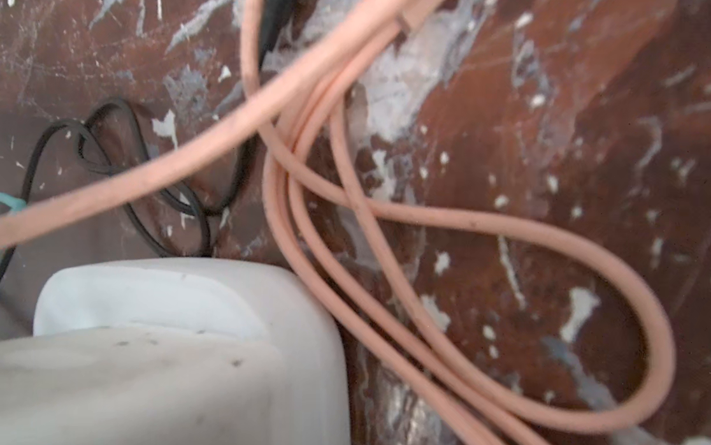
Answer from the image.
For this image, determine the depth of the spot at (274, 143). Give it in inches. 4.1
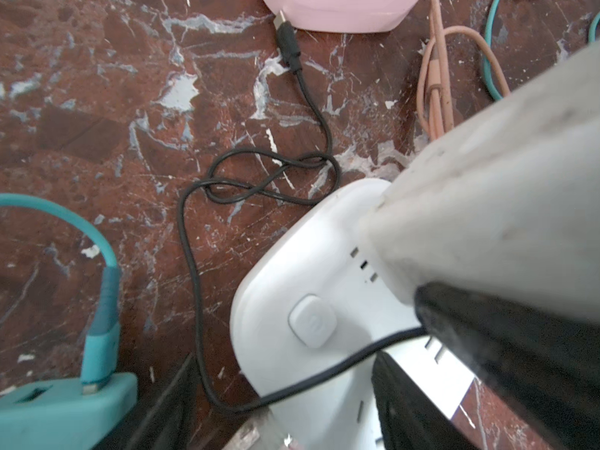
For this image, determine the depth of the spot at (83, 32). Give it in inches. 4.3
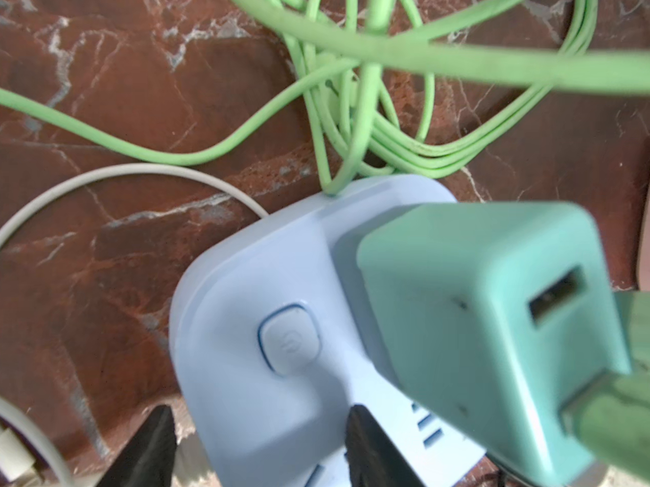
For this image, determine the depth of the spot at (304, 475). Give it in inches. 3.7
